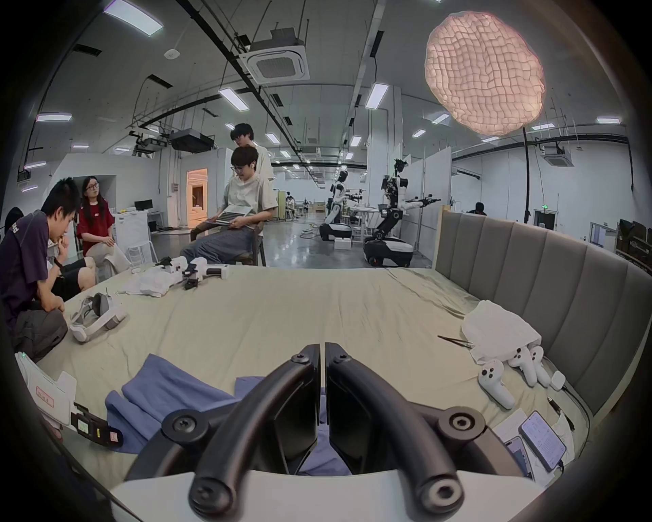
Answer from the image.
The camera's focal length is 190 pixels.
Q1. i need the depth for the spot at x=224, y=259
Tell me briefly.
A1. 1.24 m.

Q2. i need the depth for the spot at x=464, y=359
Tell me briefly.
A2. 0.37 m.

Q3. i need the depth for the spot at x=404, y=222
Tell me briefly.
A3. 3.99 m.

Q4. i need the depth for the spot at x=386, y=123
Tell me briefly.
A4. 4.90 m.

Q5. i need the depth for the spot at x=304, y=322
Tell me briefly.
A5. 0.55 m.

Q6. i need the depth for the spot at x=465, y=202
Tell me briefly.
A6. 6.41 m.

Q7. I'm wondering how far the spot at x=465, y=202 is from the spot at x=464, y=359. Tell me briefly.
A7. Roughly 8.53 m.

Q8. the depth at the spot at x=359, y=234? Tell me briefly.
A8. 4.32 m.

